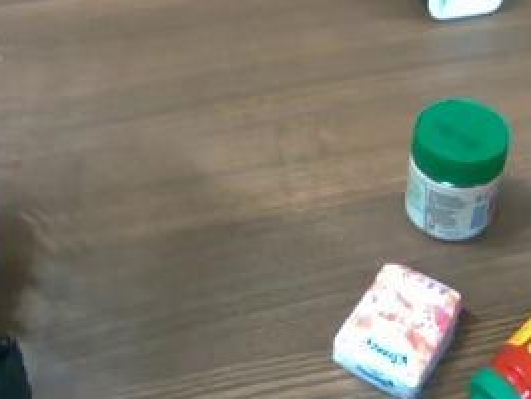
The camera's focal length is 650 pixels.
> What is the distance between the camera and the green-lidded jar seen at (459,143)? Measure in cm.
Depth: 43.9 centimetres.
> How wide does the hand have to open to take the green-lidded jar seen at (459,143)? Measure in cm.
Approximately 6.1 centimetres.
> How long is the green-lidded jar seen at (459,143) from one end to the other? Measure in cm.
10.1 centimetres end to end.
